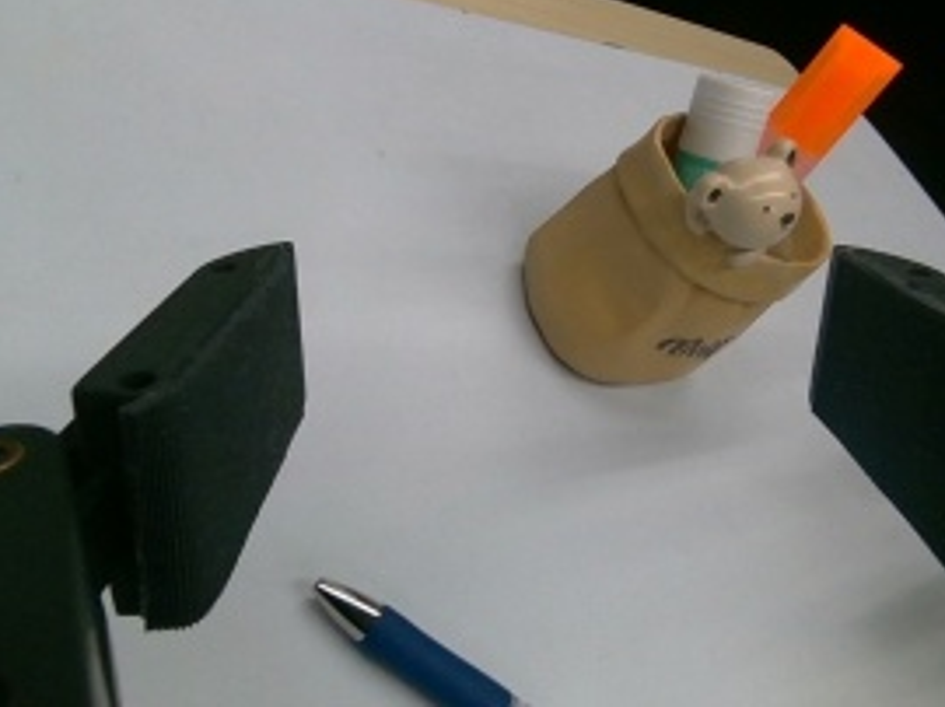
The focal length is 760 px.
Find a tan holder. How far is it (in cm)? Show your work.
Pixel: (642, 302)
Opposite edges: (599, 179), (736, 333)
Size in pixels = √((736 - 599)² + (333 - 179)²) = 206 px
Real size ≈ 7.0 cm
Distance from the camera = focal length · real size / size in pixels = 760 · 7.0 / 206 = 25.8 cm
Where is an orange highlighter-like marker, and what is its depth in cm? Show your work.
Pixel: (852, 68)
Opposite edges: (800, 80), (853, 125)
Size in pixels = √((853 - 800)² + (125 - 80)²) = 70 px
Real size ≈ 2.3 cm
Distance from the camera = focal length · real size / size in pixels = 760 · 2.3 / 70 = 25.0 cm
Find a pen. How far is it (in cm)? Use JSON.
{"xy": [379, 628], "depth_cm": 17.6}
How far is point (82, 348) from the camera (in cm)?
18.9
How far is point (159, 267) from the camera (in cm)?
21.4
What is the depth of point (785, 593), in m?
0.262
